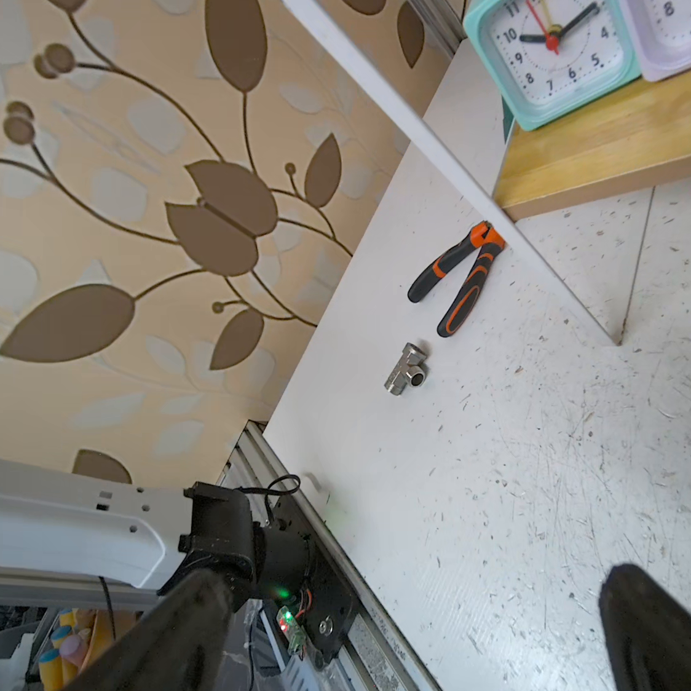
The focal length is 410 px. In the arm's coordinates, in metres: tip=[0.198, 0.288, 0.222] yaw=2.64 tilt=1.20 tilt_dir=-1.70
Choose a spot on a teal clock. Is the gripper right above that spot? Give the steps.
Teal clock: at (554, 50)
Going straight down, the gripper lands at: (677, 632)
Offset right in the picture ≈ 0.064 m (measured in the arm's xy plane; from this camera angle, the point appears left of the landing spot)
Offset up in the picture ≈ 0.178 m
Picture right, in the arm's axes = (cos(yaw), sin(yaw)) = (cos(2.64), sin(2.64)) = (-0.877, 0.481)
Picture up, in the arm's axes = (-sin(yaw), cos(yaw)) = (-0.481, -0.877)
Move = offset right * picture right + offset up * picture up = 0.064 * (-0.877, 0.481) + 0.178 * (-0.481, -0.877) = (-0.142, -0.125) m
Goal = tip + move = (0.198, 0.288) + (-0.142, -0.125) = (0.056, 0.163) m
Length of the move = sqrt((-0.142)^2 + (-0.125)^2) = 0.189 m
Lined up (within 0.02 m)? 0.189 >= 0.02, so no
